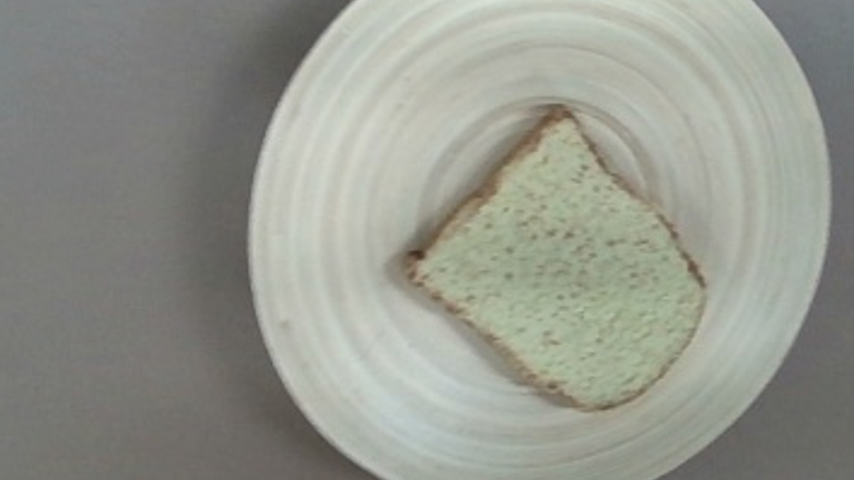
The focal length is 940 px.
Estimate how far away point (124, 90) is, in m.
0.444
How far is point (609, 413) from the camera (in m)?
0.520
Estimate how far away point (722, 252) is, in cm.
51.3
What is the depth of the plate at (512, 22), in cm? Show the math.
Actual size ≈ 30.1 cm
Edges: (252, 217), (828, 217)
Size in the image = 828 - 252 = 576 px
Depth = focal length · actual size / size in the image = 940 · 30.1 / 576 = 49.1 cm
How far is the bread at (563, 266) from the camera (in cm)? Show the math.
Actual size ≈ 14.3 cm
Edges: (482, 186), (668, 369)
Size in the image = √((668 - 482)² + (369 - 186)²) = 261 px
Depth = focal length · actual size / size in the image = 940 · 14.3 / 261 = 51.5 cm
